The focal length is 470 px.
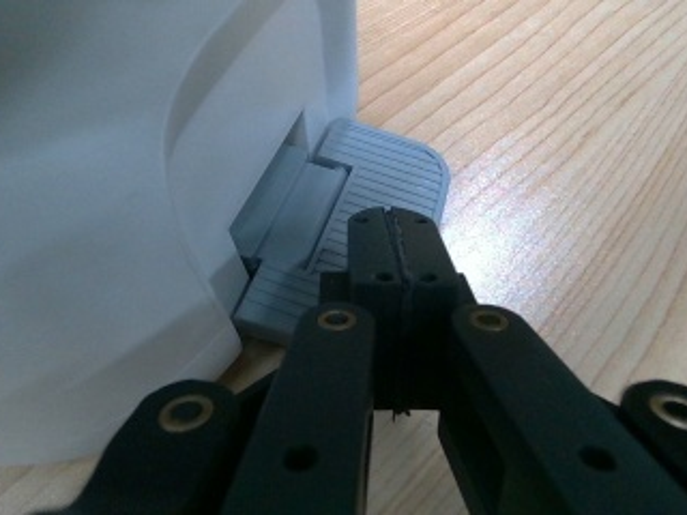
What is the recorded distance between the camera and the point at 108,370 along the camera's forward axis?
0.084 meters

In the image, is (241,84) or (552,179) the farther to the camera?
(552,179)

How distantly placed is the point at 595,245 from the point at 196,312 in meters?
0.105

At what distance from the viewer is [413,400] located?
3.36 inches

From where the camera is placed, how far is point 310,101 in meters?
0.120

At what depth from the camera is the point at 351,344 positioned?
0.228 ft

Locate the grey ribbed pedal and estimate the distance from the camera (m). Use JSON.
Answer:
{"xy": [385, 179], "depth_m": 0.128}

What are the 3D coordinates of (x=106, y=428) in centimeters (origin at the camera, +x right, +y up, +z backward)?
(-4.4, -3.2, -8.7)

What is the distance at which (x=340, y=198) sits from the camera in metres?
0.125

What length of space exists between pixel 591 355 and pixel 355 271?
0.066 metres

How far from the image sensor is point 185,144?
0.232 ft

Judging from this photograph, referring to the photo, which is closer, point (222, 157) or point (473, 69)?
point (222, 157)

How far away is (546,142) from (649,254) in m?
0.047

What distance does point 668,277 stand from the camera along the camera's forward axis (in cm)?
11.9

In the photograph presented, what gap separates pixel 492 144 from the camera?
0.150 metres

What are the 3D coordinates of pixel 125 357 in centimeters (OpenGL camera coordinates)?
(-3.9, -1.8, -8.5)

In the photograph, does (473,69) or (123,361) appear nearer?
(123,361)

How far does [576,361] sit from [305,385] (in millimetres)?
78
